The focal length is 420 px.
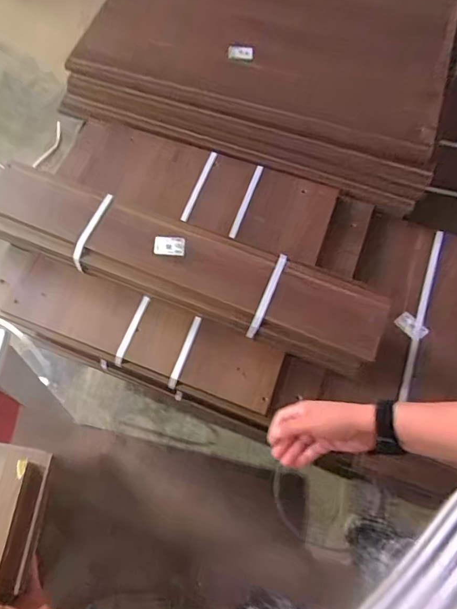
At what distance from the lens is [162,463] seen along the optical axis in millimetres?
1187

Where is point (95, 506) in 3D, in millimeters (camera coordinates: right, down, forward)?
(-378, 571, 1070)

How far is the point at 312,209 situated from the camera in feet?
3.561

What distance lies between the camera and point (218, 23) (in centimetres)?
117.5

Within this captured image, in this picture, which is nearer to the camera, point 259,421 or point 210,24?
point 259,421

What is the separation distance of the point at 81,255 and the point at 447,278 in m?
0.767

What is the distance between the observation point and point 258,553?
3.706 feet

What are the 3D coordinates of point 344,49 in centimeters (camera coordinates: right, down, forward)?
(26.3, -64.1, 125.4)

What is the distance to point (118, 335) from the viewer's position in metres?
1.103

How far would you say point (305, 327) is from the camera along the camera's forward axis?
846 mm

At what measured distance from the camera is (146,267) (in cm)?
85.1

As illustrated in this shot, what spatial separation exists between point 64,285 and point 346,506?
960 millimetres

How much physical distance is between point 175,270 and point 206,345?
6.49 inches

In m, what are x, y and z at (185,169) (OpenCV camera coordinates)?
(-0.130, -0.333, 1.109)

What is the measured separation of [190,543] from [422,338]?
2.571 ft

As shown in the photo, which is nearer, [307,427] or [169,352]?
[307,427]

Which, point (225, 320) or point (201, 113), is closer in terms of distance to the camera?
point (225, 320)

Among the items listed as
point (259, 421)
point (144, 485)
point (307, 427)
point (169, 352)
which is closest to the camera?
point (307, 427)

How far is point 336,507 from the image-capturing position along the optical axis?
118.5 centimetres

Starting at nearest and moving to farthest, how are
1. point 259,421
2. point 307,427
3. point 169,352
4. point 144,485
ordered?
point 307,427
point 259,421
point 169,352
point 144,485

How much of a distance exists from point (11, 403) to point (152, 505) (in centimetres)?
61.4

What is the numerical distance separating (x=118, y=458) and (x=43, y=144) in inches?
51.22

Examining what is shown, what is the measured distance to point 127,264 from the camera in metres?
0.847
